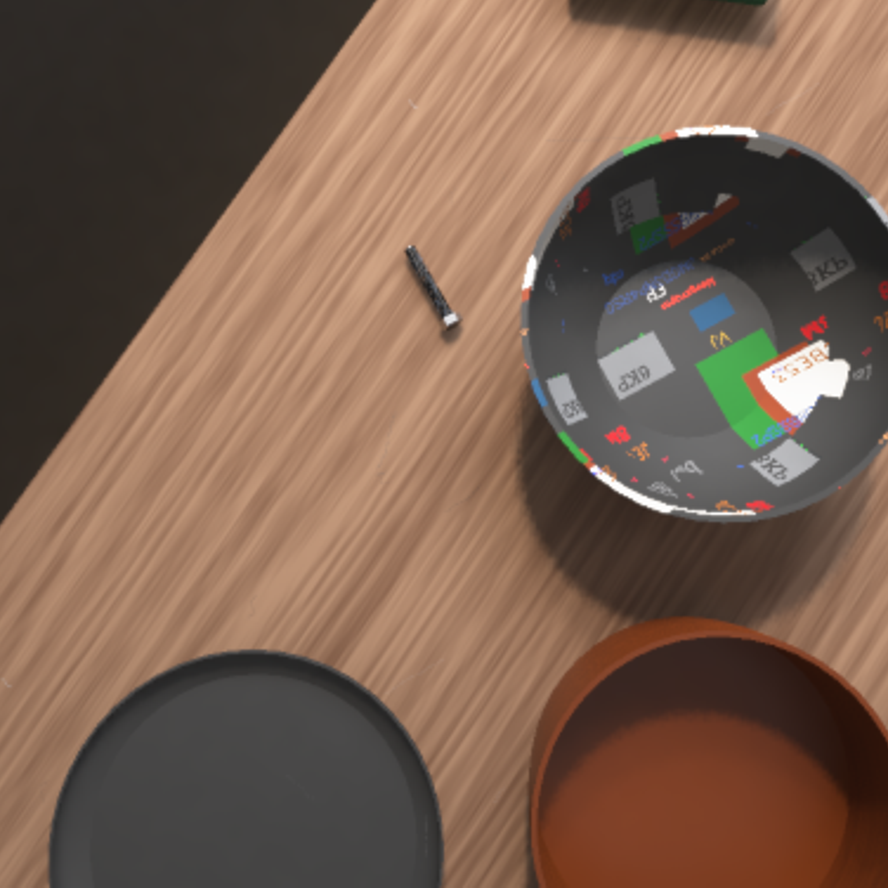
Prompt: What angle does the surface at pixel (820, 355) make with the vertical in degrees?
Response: 44 degrees.

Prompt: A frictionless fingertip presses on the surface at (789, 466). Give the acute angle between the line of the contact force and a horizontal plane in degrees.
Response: 33 degrees.

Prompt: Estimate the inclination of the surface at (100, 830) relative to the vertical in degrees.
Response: 88 degrees.

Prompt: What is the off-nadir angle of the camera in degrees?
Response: 6 degrees.

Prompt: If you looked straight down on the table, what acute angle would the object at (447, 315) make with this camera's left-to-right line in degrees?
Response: 61 degrees.

